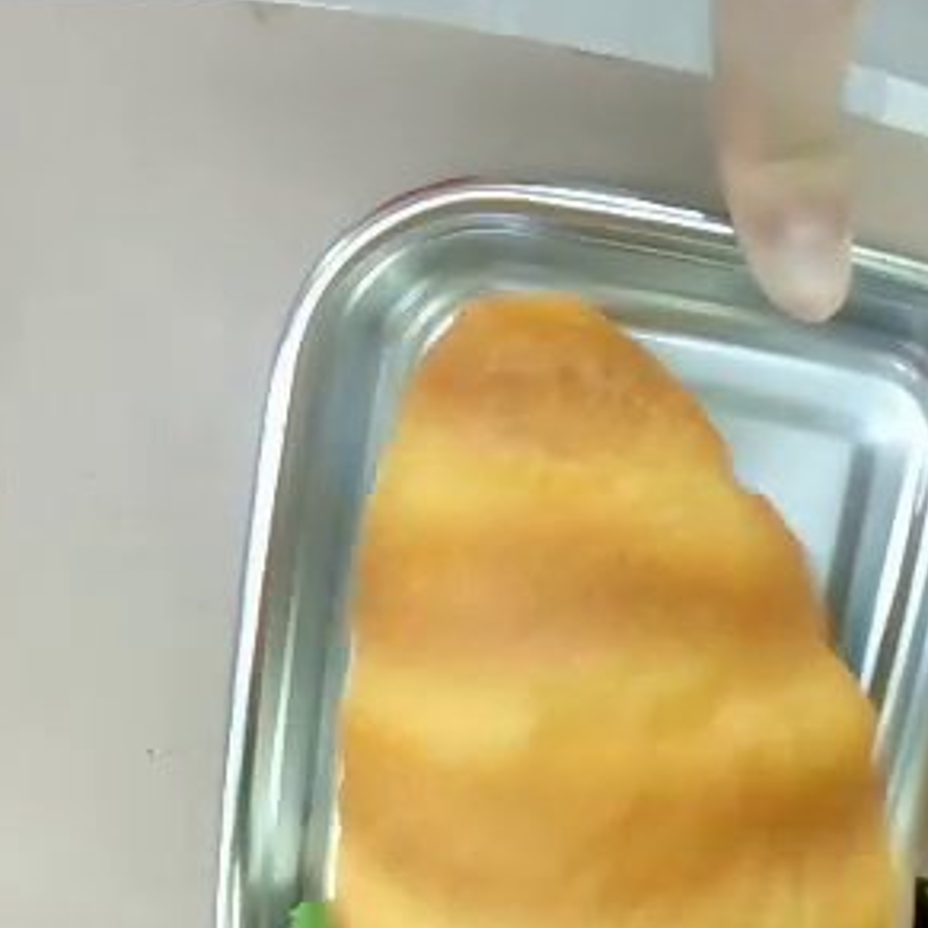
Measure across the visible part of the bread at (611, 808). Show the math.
Physical size ~ 5.4 cm
Edge pixels: (339, 808), (881, 808)
Size in the image = 881 - 339 = 542 px
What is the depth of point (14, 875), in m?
0.224
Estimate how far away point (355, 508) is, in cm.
19.6
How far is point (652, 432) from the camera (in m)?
0.105
